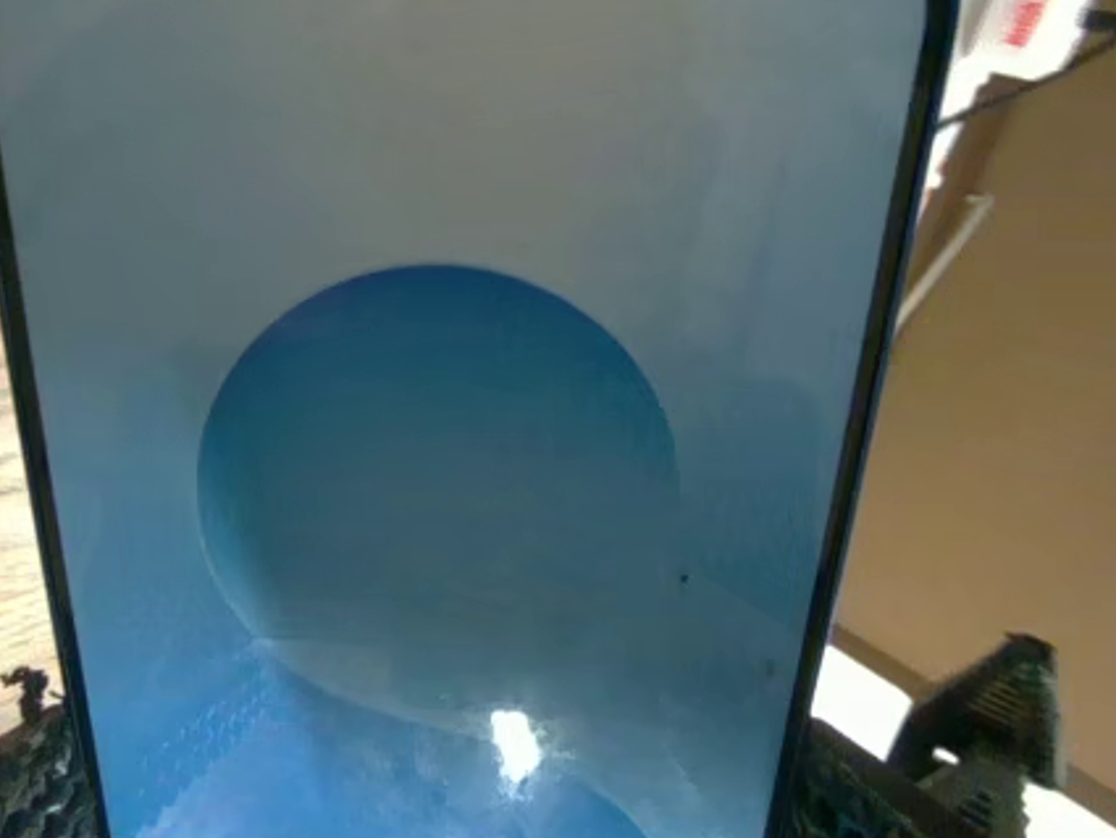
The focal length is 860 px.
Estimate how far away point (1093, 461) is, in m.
0.727
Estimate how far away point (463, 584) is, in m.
0.084
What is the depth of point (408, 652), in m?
0.086
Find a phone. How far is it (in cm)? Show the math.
Location: (437, 461)
Edge pixels: (27, 459), (862, 459)
Size in pixels = 862 - 27 = 835 px
True size: about 7.8 cm
Distance = focal length * true size / size in pixels = 860 * 7.8 / 835 = 8.0 cm
